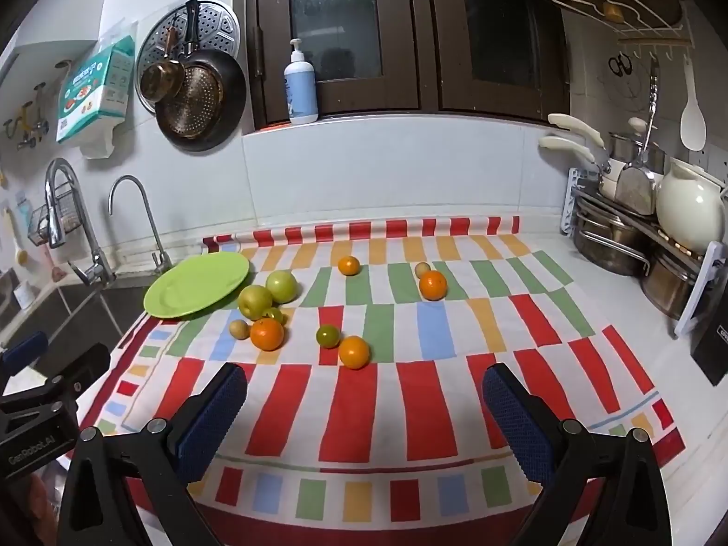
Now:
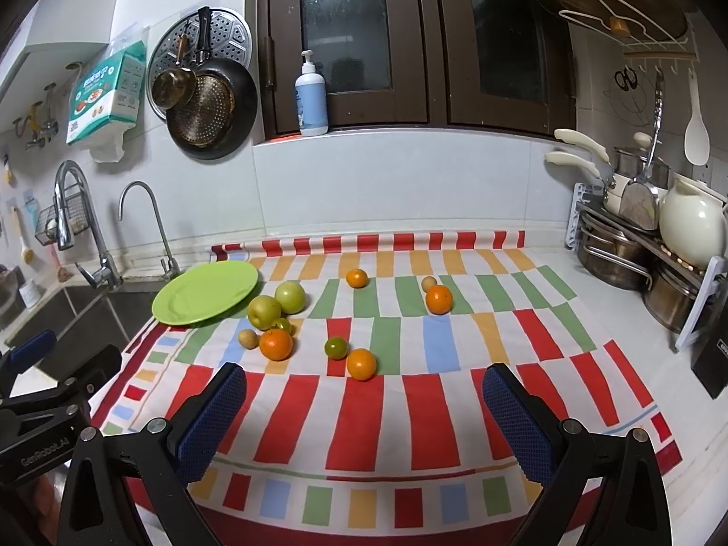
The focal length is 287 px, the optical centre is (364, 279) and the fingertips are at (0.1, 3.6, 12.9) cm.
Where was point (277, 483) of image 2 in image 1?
[269, 476]
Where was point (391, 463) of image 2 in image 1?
[386, 454]
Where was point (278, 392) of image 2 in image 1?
[269, 382]
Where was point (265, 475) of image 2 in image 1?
[257, 468]
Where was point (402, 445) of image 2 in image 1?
[397, 435]
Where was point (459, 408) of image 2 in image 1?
[456, 396]
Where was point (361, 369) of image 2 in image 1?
[354, 356]
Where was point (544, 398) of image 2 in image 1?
[543, 397]
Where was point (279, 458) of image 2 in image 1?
[271, 451]
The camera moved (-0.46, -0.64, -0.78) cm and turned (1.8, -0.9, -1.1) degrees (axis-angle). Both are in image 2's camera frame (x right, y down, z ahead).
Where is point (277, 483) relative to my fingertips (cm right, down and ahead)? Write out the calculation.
In image 1: (269, 476)
Lens distortion: too large to triangulate
Estimated depth ≈ 19.7 cm
Right of the camera ≈ -7.6 cm
Down from the camera ≈ 17.9 cm
From the fingertips = (right, down, depth) - fingertips = (-7.6, 17.9, 19.7) - (0.1, 3.6, 12.9) = (-7.7, 14.3, 6.8) cm
Between the fingers? no
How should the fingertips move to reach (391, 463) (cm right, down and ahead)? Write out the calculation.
In image 1: (386, 454)
Lens distortion: too large to triangulate
Estimated depth ≈ 21.5 cm
Right of the camera ≈ 2.4 cm
Down from the camera ≈ 16.2 cm
From the fingertips = (right, down, depth) - fingertips = (2.4, 16.2, 21.5) - (0.1, 3.6, 12.9) = (2.3, 12.6, 8.6) cm
Between the fingers? no
